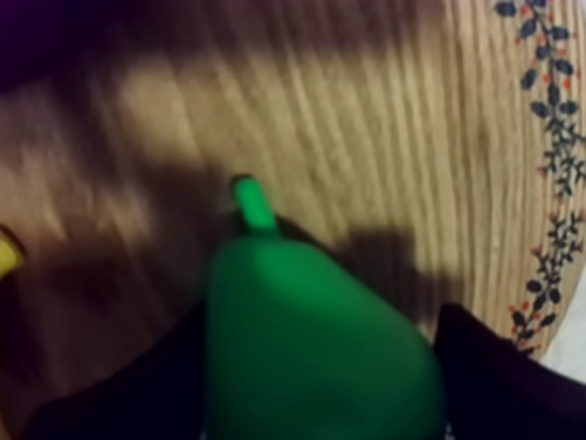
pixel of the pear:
(314, 352)
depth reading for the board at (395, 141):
13 centimeters
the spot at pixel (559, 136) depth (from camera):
13 centimeters
